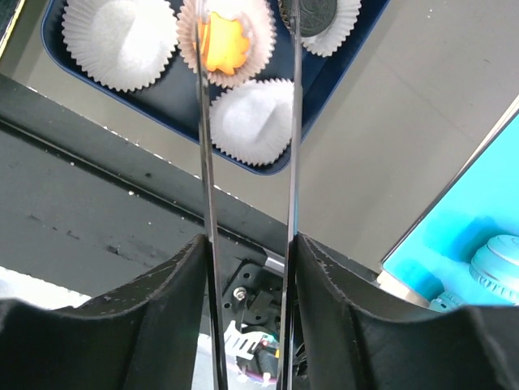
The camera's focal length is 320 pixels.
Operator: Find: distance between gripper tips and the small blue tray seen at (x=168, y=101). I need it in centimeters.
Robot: 17.2 centimeters
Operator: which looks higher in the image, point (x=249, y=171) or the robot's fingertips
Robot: point (x=249, y=171)
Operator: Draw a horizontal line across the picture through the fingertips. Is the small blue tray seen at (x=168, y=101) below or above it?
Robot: above
